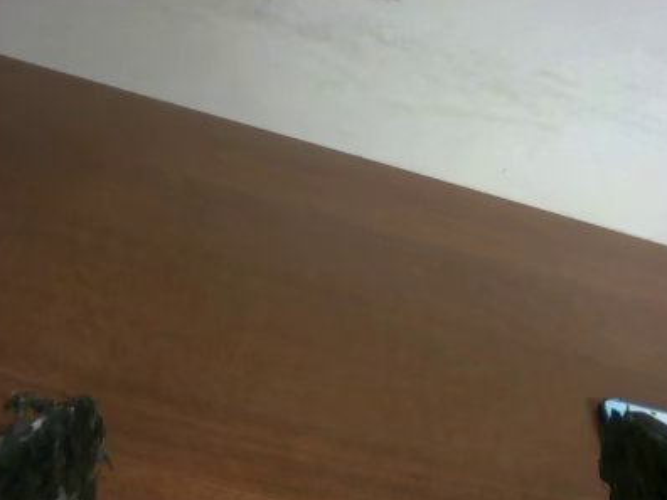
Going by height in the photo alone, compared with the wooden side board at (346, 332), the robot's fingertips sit lower.
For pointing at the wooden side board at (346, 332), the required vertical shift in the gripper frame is down.
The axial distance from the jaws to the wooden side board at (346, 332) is 0.236 meters.
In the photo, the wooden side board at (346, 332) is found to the left of the gripper.
